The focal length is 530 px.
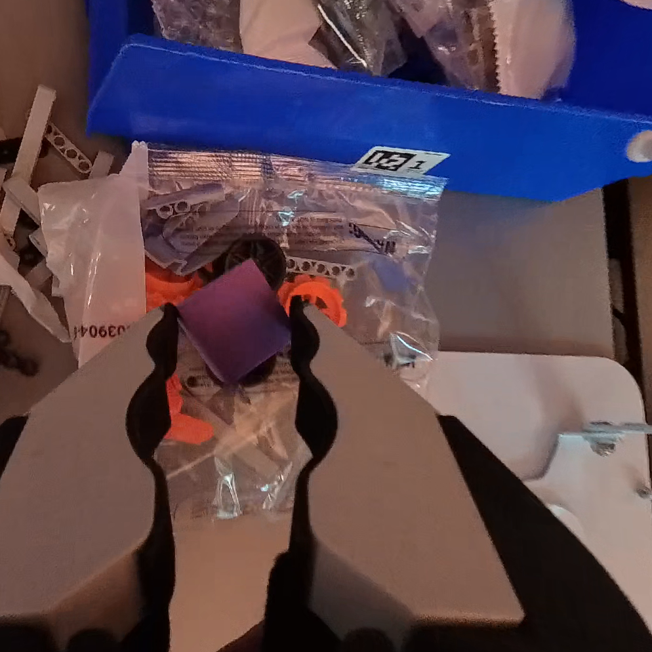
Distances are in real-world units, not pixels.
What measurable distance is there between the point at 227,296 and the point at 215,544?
0.156 metres

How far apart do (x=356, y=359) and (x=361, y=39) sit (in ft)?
0.600

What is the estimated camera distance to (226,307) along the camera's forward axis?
14.2cm

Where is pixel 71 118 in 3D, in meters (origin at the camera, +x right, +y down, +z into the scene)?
(-0.129, -0.103, 0.251)

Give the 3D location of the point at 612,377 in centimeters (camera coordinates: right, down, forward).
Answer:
(16.6, 3.3, 35.4)

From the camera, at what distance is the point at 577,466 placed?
0.328 m

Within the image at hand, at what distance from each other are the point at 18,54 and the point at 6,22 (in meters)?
0.017

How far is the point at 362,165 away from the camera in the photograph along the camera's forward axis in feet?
0.934

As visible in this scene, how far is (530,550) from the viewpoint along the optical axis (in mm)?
75

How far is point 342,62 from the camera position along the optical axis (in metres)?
0.249

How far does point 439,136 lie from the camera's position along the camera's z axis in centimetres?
25.2

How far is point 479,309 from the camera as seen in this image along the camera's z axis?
0.329 meters

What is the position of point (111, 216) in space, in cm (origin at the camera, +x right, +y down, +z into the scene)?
(-9.3, -4.6, 21.5)

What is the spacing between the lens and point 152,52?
0.555 ft

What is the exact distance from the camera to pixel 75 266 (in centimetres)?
21.6
